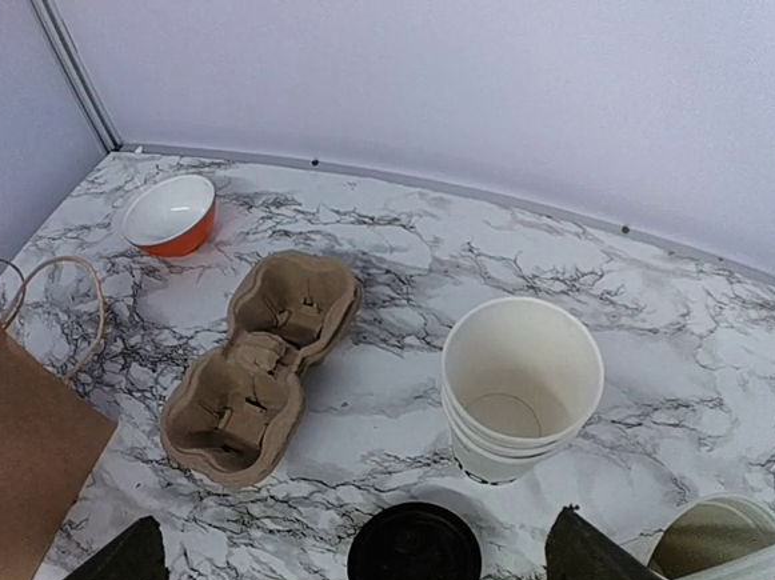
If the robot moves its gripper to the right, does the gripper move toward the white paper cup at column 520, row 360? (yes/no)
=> Yes.
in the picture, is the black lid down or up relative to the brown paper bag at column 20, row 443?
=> down
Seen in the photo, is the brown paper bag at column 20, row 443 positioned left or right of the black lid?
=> left
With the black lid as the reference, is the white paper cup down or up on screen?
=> up
